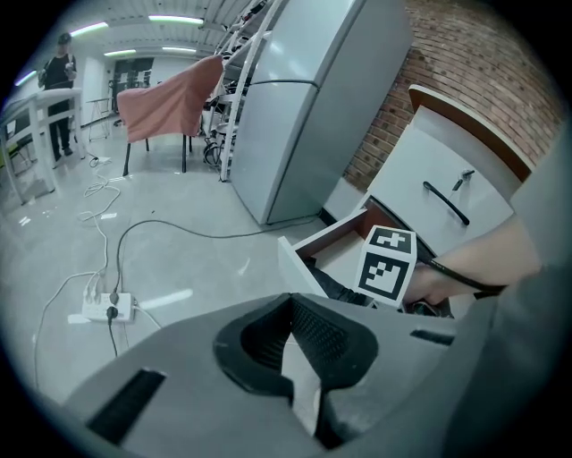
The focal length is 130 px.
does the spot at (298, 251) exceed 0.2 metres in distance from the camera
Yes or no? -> Yes
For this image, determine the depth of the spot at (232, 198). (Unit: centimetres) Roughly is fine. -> Roughly 86 centimetres from the viewpoint.
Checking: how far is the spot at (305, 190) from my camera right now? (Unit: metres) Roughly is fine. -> Looks like 0.73 metres.
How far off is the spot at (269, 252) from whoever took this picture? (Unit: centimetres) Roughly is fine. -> It's roughly 66 centimetres from the lens.
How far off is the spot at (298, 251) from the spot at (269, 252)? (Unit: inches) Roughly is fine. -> 16 inches or so.
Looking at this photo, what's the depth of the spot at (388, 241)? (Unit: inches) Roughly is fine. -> Maybe 6 inches.
